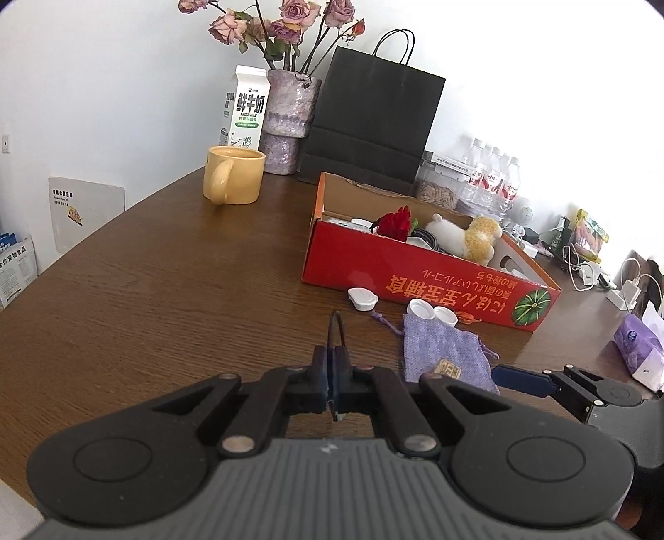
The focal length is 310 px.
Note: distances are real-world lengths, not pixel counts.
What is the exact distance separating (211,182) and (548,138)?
89.2cm

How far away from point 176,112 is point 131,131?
168 mm

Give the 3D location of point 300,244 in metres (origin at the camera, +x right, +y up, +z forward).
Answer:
(-0.038, 0.043, 0.396)

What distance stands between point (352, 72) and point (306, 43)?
0.166 m

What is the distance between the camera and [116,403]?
14.9cm

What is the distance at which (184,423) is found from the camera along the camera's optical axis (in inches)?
2.43

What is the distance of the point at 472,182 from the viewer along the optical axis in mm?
716

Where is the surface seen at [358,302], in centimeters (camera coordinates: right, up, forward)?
(2.7, -2.4, 29.4)

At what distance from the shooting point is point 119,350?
0.182 m

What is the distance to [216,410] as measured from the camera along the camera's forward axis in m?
0.071

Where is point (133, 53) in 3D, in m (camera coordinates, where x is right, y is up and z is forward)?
(-0.570, 0.646, 0.580)

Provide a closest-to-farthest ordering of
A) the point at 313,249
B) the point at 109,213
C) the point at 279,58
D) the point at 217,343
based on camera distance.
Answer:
the point at 217,343, the point at 313,249, the point at 279,58, the point at 109,213

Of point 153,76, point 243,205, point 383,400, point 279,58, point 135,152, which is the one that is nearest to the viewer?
point 383,400

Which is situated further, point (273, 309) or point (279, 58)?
point (279, 58)

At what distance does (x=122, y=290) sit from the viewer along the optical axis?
0.767 feet

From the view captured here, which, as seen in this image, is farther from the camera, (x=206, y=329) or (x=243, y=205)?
(x=243, y=205)

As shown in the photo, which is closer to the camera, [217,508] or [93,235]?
[217,508]

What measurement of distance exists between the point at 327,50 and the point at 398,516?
2.613 ft

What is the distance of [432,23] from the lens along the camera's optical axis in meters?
0.551

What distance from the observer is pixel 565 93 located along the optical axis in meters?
0.591

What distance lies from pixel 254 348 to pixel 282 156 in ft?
1.785

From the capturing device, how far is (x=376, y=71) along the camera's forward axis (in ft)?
1.824

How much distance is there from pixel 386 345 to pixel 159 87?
87.3 cm
